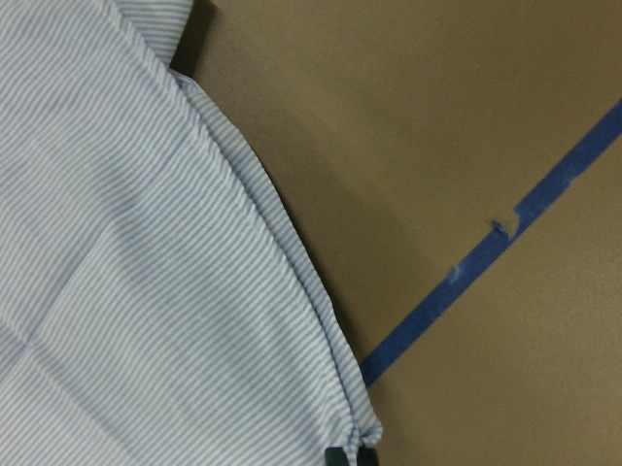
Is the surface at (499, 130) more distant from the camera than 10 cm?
yes
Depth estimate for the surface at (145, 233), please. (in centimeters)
approx. 18.5 cm
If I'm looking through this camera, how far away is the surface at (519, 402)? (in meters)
approx. 0.188 m
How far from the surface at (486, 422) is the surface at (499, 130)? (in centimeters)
approx. 12.2 cm
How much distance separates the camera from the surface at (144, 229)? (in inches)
approx. 7.3 in
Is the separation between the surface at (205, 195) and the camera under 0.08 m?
no
